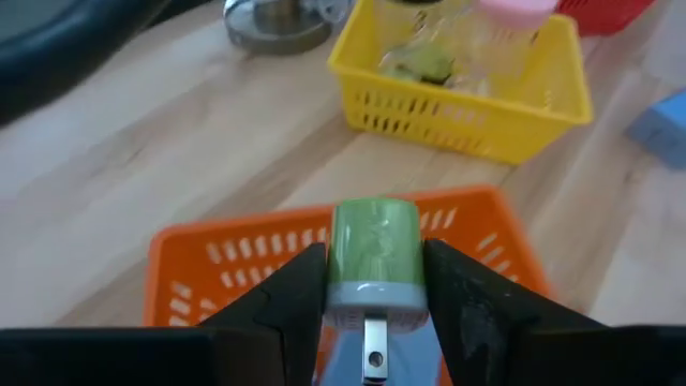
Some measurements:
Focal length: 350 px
Depth-wise, the spot at pixel (577, 242) or the spot at pixel (120, 61): which comes first?
[1] the spot at pixel (577, 242)
[2] the spot at pixel (120, 61)
1
Looking at this photo, what's the depth of the spot at pixel (251, 273)?
[1] 104 mm
[2] 65 mm
[3] 168 mm
3
Depth check: is the spot at pixel (666, 199) in front of the spot at pixel (309, 370) from the camera's point of view?
[1] Yes
[2] No
2
